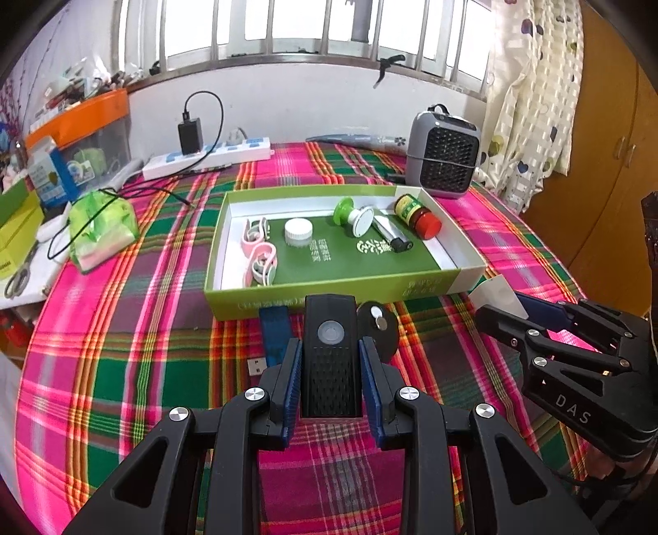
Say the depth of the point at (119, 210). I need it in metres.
0.240

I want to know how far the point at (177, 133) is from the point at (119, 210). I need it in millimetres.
410

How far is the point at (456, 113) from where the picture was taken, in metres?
0.610

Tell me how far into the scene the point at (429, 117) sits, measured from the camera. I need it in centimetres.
27.6

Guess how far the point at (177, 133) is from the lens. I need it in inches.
19.6

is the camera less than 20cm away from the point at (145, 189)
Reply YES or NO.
NO

